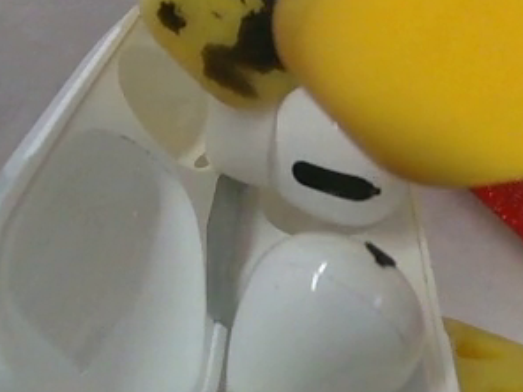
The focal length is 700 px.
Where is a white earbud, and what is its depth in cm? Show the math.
Position in the image: (327, 332)
Edges: (233, 338), (403, 385)
Apparent span = sqrt((403 - 233)^2 + (385 - 338)^2) = 176 px
Real span ≈ 1.3 cm
Distance from the camera = focal length * real span / apparent span = 700 * 1.3 / 176 = 5.2 cm
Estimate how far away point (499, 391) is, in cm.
6.7
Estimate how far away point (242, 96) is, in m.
0.065
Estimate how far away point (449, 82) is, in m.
0.033
